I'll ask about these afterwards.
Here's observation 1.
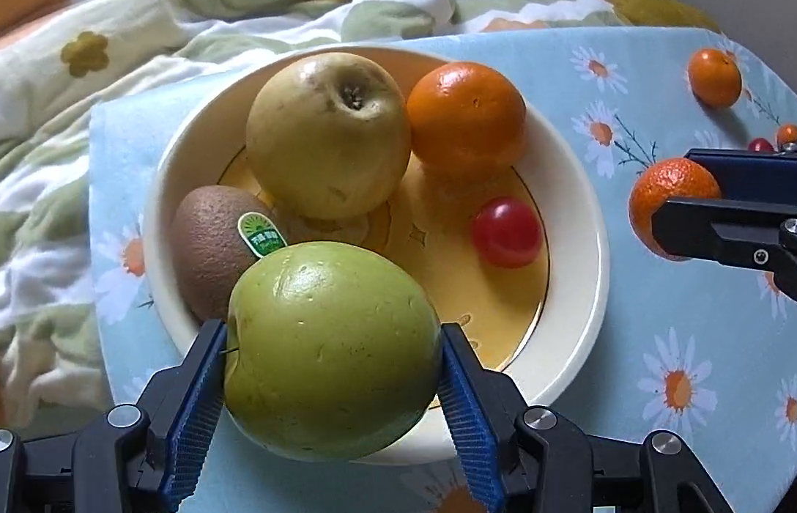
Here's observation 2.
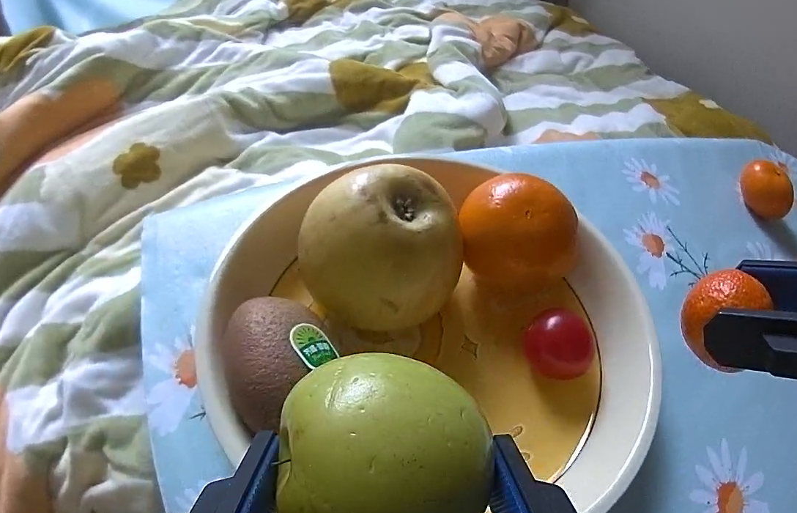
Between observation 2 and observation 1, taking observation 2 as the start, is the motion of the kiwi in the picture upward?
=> yes
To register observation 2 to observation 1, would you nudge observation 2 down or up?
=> up
